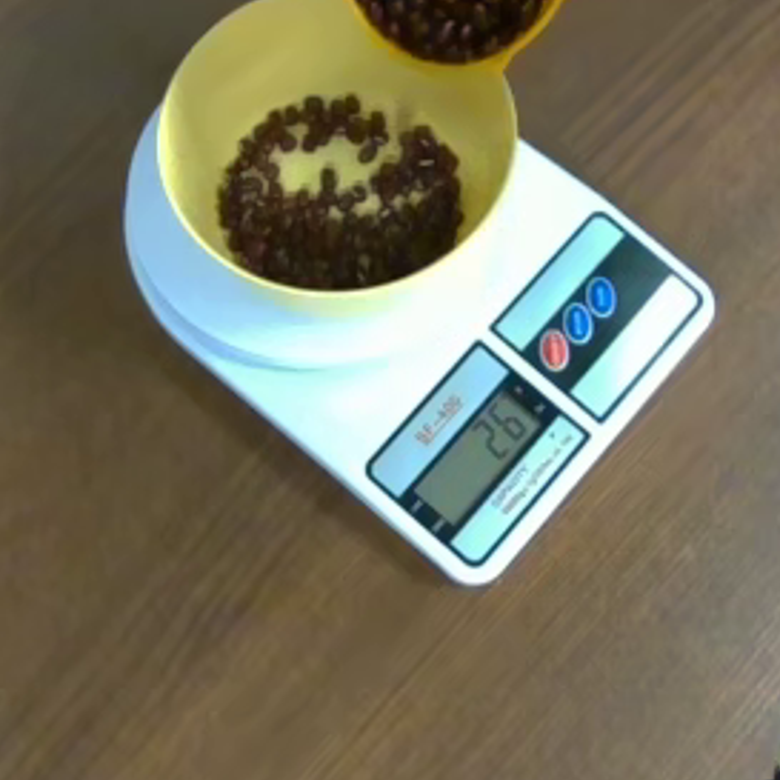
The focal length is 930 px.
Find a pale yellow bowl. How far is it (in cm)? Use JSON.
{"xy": [290, 52], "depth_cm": 33.9}
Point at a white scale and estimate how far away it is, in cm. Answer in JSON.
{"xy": [452, 398], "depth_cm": 34.8}
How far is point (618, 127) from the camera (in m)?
0.399
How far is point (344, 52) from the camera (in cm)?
34.3
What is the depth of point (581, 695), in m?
0.338
